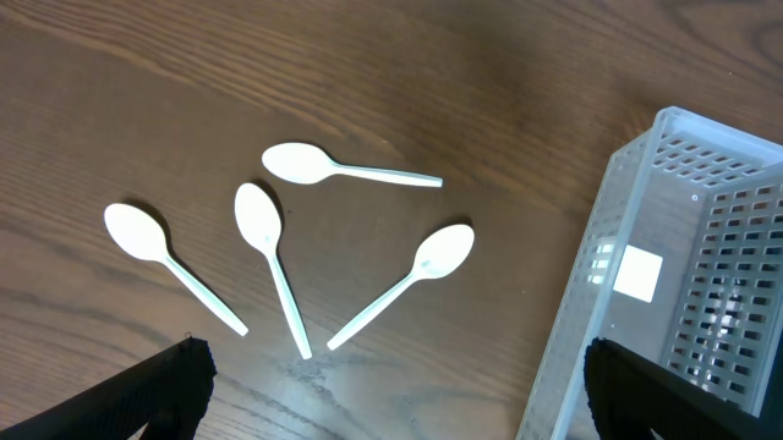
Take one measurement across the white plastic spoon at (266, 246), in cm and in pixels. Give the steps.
True size ≈ 16.9 cm
Edges: (246, 184), (304, 358)
Size in the image = sqrt((304 - 246)^2 + (358 - 184)^2) = 183 px
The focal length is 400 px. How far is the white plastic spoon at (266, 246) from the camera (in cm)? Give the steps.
Depth = focal length * true size / size in the image = 400 * 16.9 / 183 = 36.9 cm
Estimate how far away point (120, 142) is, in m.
0.38
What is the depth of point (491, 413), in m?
0.36
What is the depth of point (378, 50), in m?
0.40
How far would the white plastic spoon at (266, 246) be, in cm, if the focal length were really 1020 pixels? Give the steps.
Depth = focal length * true size / size in the image = 1020 * 16.9 / 183 = 94.2 cm
